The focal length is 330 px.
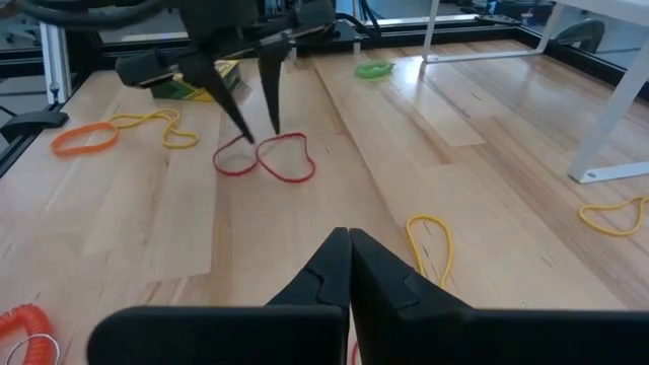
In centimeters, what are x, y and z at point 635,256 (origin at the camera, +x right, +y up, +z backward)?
(21.9, -5.0, -22.7)

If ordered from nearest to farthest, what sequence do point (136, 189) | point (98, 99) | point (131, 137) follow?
1. point (136, 189)
2. point (131, 137)
3. point (98, 99)

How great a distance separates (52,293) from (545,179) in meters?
0.390

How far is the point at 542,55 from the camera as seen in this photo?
1.772 feet

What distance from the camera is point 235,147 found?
335 mm

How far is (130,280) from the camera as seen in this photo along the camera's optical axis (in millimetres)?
216

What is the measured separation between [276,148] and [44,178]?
0.214 m

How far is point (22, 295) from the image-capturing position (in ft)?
0.680

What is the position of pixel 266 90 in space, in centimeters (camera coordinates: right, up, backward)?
(-4.9, 8.3, -28.9)

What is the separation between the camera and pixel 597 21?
501mm

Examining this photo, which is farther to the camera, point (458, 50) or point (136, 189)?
point (458, 50)

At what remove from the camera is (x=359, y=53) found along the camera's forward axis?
54.9 cm

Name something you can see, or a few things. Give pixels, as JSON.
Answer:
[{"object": "twisted band", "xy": [266, 159]}]

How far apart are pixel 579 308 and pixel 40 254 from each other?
0.361 m

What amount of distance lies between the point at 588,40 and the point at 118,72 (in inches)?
25.61

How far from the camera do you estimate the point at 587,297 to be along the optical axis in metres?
0.203

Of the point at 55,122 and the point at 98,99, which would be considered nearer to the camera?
the point at 55,122

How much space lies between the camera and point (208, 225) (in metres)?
0.253
